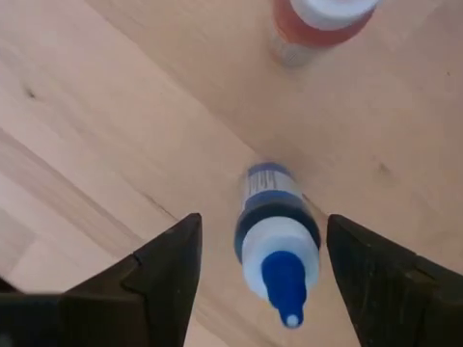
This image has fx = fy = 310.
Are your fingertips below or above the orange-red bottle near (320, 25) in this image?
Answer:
Below
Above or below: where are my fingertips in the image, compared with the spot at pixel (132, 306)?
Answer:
Above
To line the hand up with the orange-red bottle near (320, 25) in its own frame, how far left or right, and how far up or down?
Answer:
Right by 1.4 centimetres, then up by 6.5 centimetres
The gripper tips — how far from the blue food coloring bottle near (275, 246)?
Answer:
Roughly 1.1 centimetres
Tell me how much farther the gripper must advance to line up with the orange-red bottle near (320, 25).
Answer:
Roughly 0.8 centimetres
